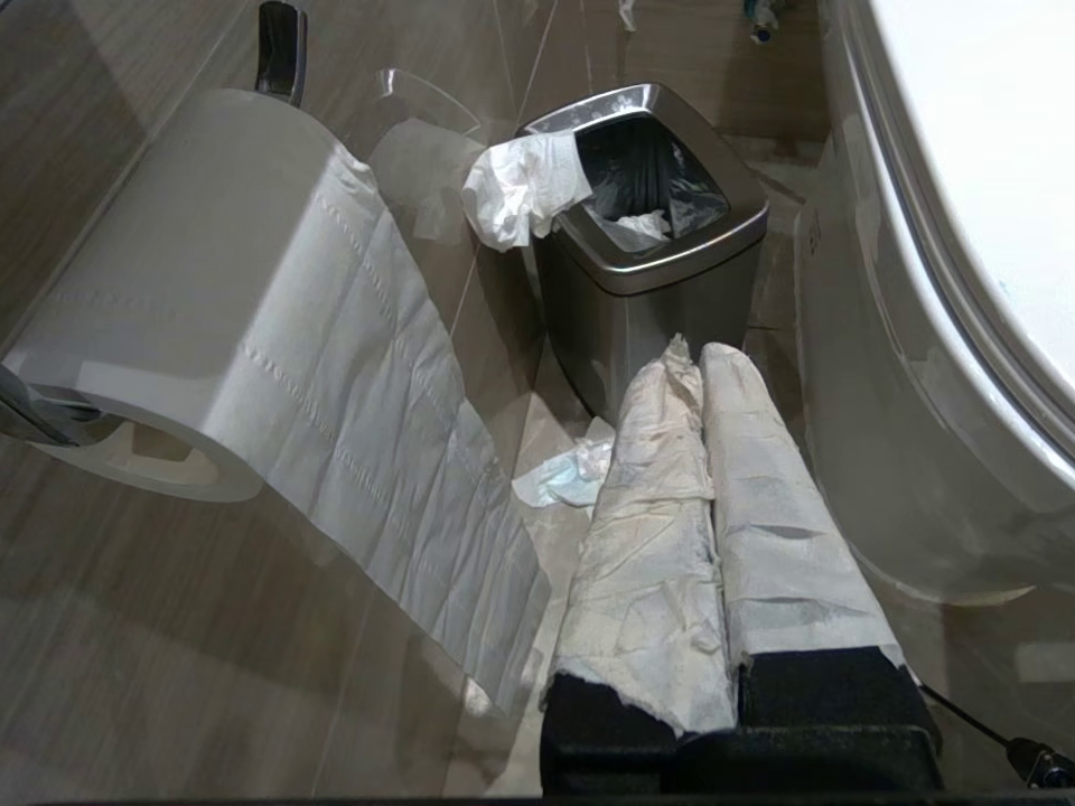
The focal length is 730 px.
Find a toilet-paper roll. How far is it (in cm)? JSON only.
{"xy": [237, 322], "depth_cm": 18.1}
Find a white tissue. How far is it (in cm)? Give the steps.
Position in the image: (526, 183)
Opposite edges: (464, 210), (583, 172)
Apparent size = √((583 − 464)² + (210 − 172)²) = 125 px
Physical size ≈ 10.4 cm
Depth = focal length × physical size ÷ apparent size = 730 × 10.4 ÷ 125 = 60.7 cm
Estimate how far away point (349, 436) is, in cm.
23.3
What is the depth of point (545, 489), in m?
0.83
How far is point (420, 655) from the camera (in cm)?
59.6
